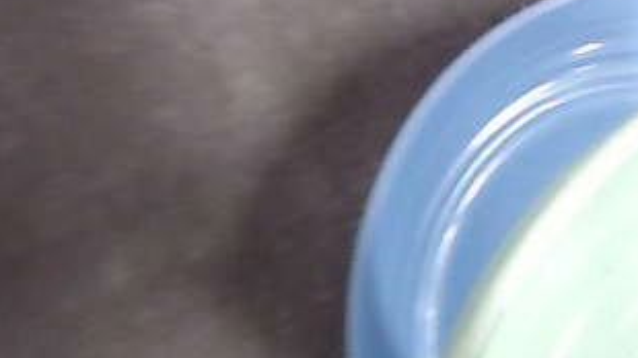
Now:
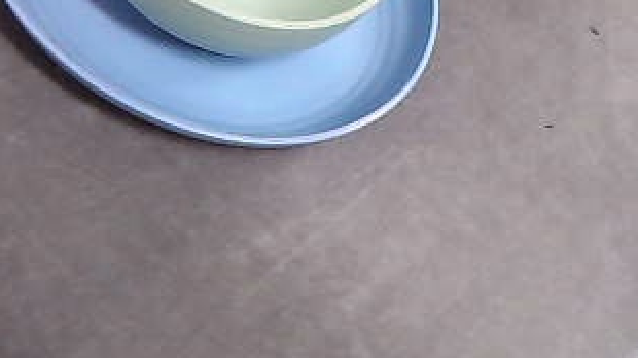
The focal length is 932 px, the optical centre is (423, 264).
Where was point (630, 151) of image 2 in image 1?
out of view
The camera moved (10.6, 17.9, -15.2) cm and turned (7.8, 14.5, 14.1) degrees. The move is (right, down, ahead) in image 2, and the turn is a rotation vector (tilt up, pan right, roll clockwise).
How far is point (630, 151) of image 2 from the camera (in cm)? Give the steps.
Same point in image 1: out of view, so can't triangulate
Estimated depth ≈ 49.6 cm
